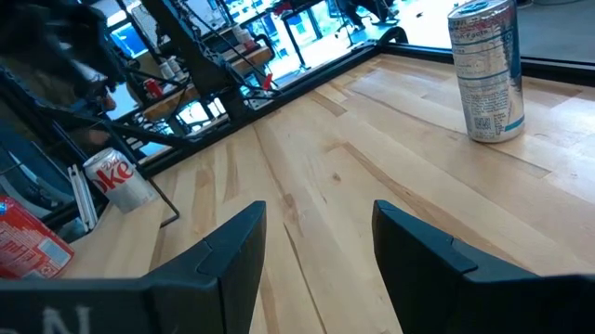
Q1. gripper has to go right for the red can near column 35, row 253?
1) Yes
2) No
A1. 2)

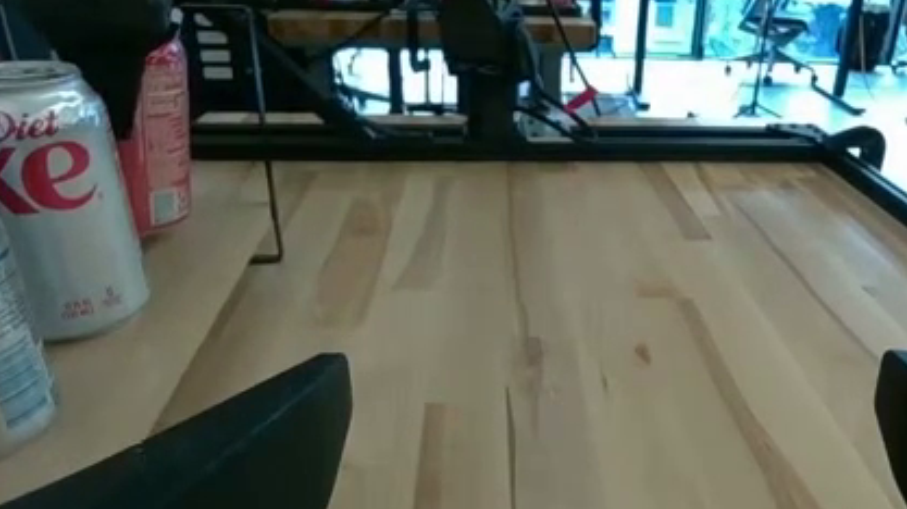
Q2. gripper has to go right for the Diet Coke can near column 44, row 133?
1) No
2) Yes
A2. 1)

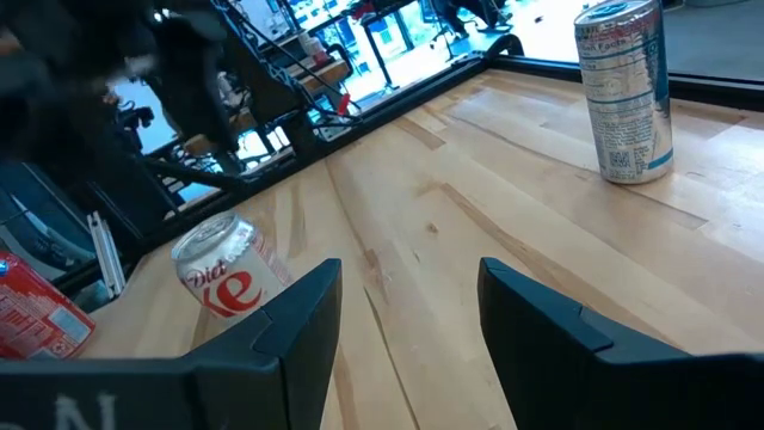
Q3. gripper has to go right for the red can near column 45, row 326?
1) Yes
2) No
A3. 2)

